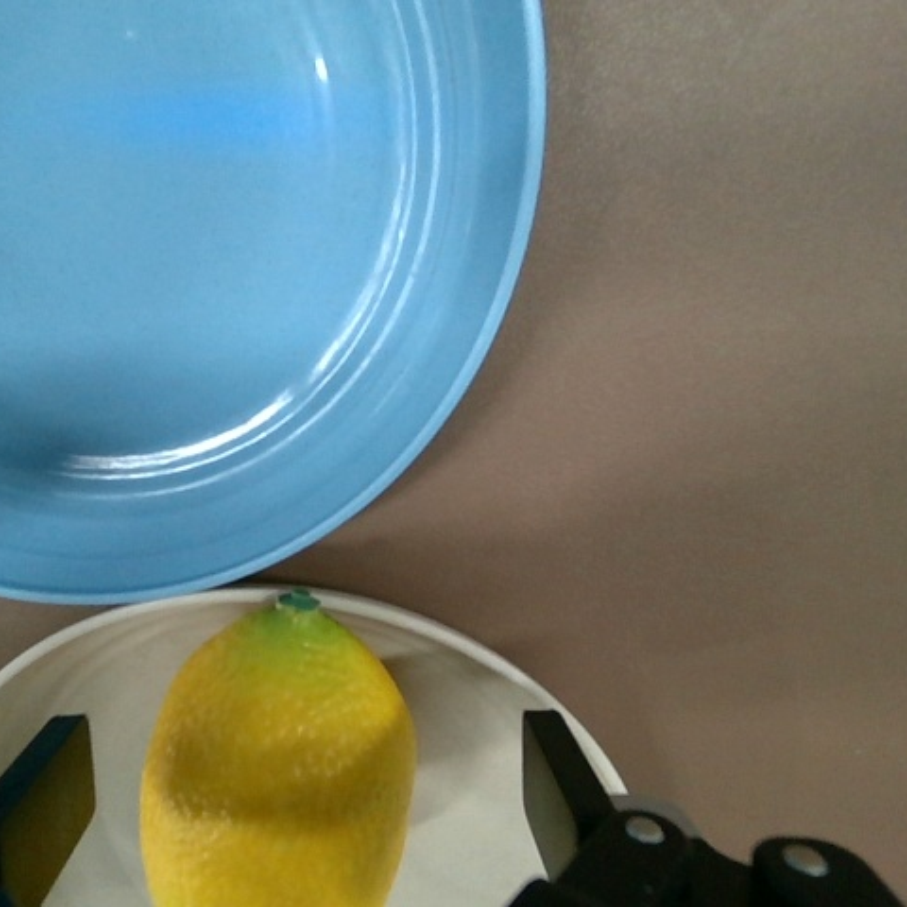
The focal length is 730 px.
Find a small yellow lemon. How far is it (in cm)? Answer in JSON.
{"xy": [278, 764], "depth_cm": 14.4}
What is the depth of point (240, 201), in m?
0.15
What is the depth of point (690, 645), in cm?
19.0
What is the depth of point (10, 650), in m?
0.20
